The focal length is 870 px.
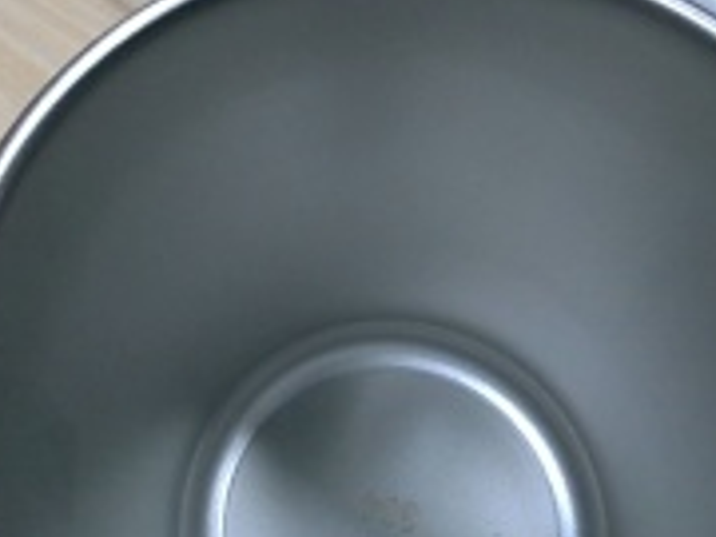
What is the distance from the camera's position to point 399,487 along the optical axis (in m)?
0.101

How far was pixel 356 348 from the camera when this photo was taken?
10.5 cm

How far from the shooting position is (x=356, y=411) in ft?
0.340

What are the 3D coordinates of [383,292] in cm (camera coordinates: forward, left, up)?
(10.2, -0.3, -0.3)

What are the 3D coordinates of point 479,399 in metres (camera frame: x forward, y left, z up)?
(0.104, -0.014, -0.015)

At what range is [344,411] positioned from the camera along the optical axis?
104 millimetres

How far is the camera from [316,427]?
0.338 feet

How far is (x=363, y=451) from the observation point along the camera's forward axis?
0.335ft

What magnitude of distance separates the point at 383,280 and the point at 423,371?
0.013m

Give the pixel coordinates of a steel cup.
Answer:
[451, 212]

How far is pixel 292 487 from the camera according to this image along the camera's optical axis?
0.101 m

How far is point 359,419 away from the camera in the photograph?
0.339 ft
